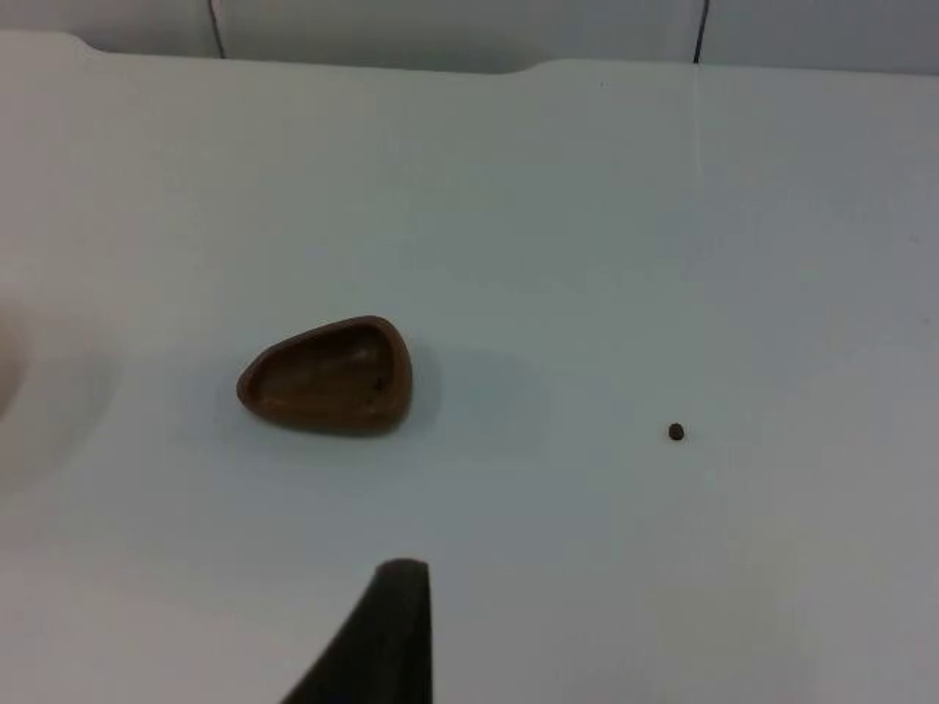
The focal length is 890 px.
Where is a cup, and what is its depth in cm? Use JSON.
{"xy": [329, 374], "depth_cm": 50.4}
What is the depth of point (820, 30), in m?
0.69
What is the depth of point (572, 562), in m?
0.43
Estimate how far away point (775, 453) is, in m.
0.47
